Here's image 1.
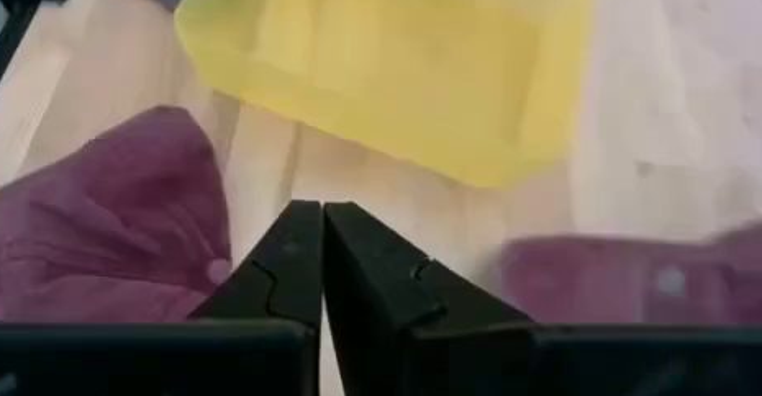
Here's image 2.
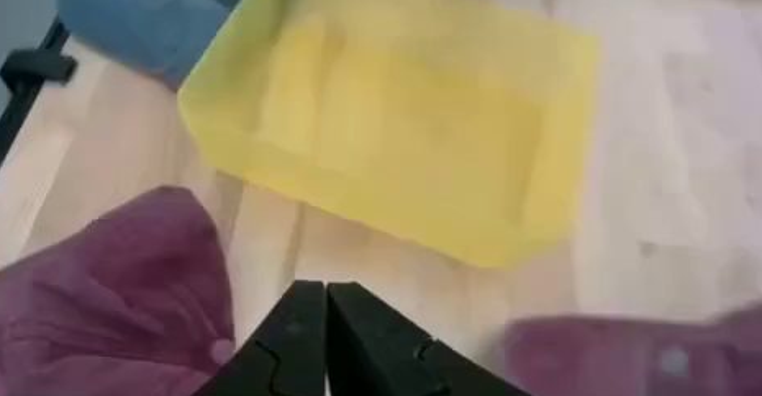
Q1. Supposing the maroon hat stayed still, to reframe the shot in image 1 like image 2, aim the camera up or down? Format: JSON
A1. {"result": "up"}

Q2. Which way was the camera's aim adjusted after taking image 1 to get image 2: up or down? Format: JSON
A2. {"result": "up"}

